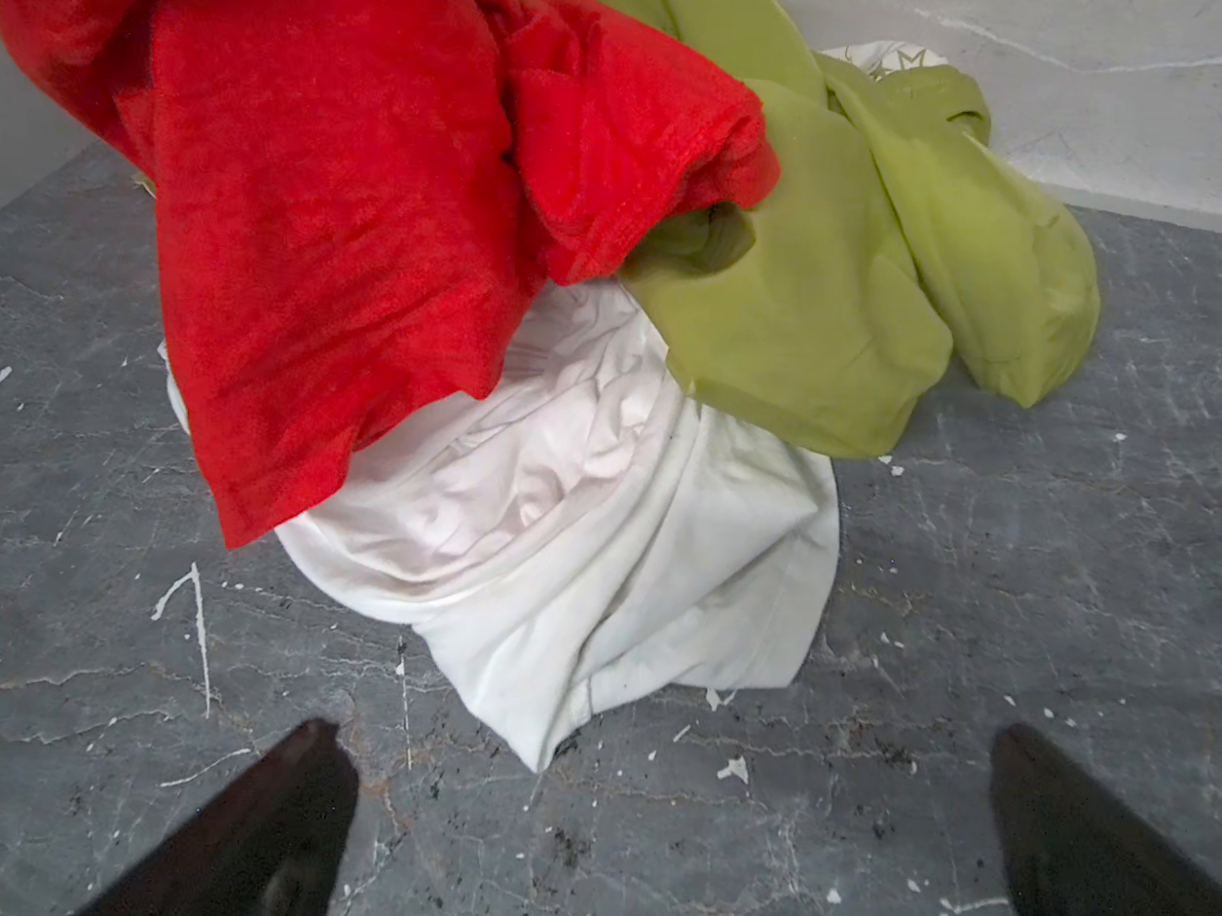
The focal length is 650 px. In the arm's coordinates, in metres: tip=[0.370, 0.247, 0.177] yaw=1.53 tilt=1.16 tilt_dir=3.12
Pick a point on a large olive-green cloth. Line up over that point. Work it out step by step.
Large olive-green cloth: at (907, 252)
Spot straight below the gripper: (691, 865)
Error right in the image ≈ 0.105 m
Error up in the image ≈ 0.202 m
Image right, in the arm's axes = (cos(yaw), sin(yaw)) = (cos(1.53), sin(1.53)) = (0.041, 0.999)
Image up, in the arm's axes = (-sin(yaw), cos(yaw)) = (-0.999, 0.041)
Move = error right · image right + error up · image up = 0.105 · (0.041, 0.999) + 0.202 · (-0.999, 0.041) = (-0.197, 0.113) m
Target = tip + move = (0.370, 0.247) + (-0.197, 0.113) = (0.173, 0.360) m
Distance to move = √((-0.197)² + 0.113²) = 0.227 m
Lined up before the move (within 0.02 m)? 0.227 ≥ 0.02, so no
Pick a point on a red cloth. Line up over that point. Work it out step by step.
Red cloth: at (407, 139)
Spot straight below the gripper: (691, 865)
Error right in the image ≈ -0.067 m
Error up in the image ≈ 0.134 m
Image right, in the arm's axes = (cos(yaw), sin(yaw)) = (cos(1.53), sin(1.53)) = (0.041, 0.999)
Image up, in the arm's axes = (-sin(yaw), cos(yaw)) = (-0.999, 0.041)
Move = error right · image right + error up · image up = -0.067 · (0.041, 0.999) + 0.134 · (-0.999, 0.041) = (-0.137, -0.061) m
Target = tip + move = (0.370, 0.247) + (-0.137, -0.061) = (0.233, 0.186) m
Distance to move = √((-0.137)² + (-0.061)²) = 0.150 m
Lined up before the move (within 0.02 m)? 0.150 ≥ 0.02, so no
